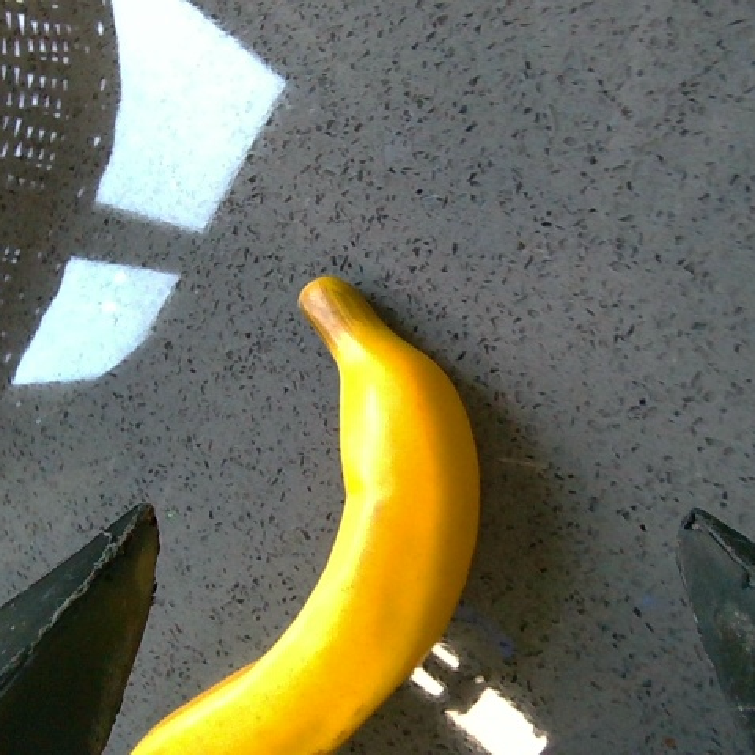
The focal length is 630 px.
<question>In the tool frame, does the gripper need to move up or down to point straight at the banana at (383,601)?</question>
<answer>down</answer>
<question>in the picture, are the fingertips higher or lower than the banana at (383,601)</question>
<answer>higher</answer>
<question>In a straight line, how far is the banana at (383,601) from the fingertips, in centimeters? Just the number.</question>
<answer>6.5</answer>
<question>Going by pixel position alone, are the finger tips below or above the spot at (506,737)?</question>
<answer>above</answer>
